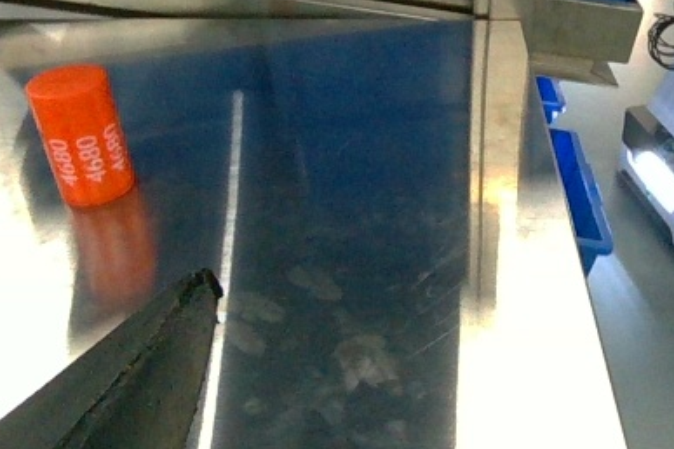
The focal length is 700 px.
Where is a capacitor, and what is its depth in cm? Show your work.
Pixel: (80, 133)
Opposite edges: (61, 67), (100, 206)
Span in the image = sqrt((100 - 61)**2 + (206 - 67)**2) = 144 px
True span ~ 9.4 cm
Distance from the camera = focal length * true span / span in the image = 700 * 9.4 / 144 = 45.7 cm
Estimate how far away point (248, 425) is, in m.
0.32
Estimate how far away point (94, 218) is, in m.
0.45
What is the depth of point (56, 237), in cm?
43.3
